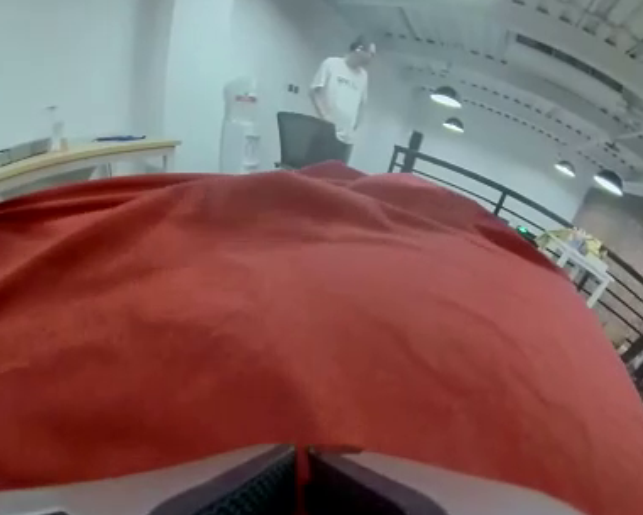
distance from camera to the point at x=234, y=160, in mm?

about 2490 mm

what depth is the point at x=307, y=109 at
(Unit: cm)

about 344.3 cm

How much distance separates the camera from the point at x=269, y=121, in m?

about 2.948 m

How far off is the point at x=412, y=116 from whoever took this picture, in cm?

about 641.2 cm

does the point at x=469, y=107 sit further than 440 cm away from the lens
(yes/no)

yes

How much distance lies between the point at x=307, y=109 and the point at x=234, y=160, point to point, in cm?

about 158.3 cm

